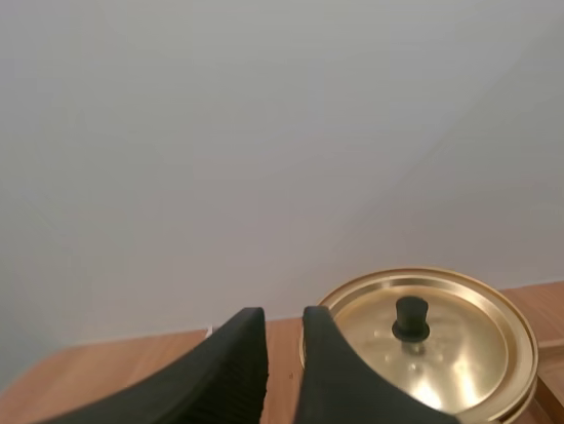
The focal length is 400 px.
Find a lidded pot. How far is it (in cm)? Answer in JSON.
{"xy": [437, 347], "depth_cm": 28.7}
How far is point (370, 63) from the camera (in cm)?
41.8
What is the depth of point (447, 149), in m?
0.454
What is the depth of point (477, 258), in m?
0.503
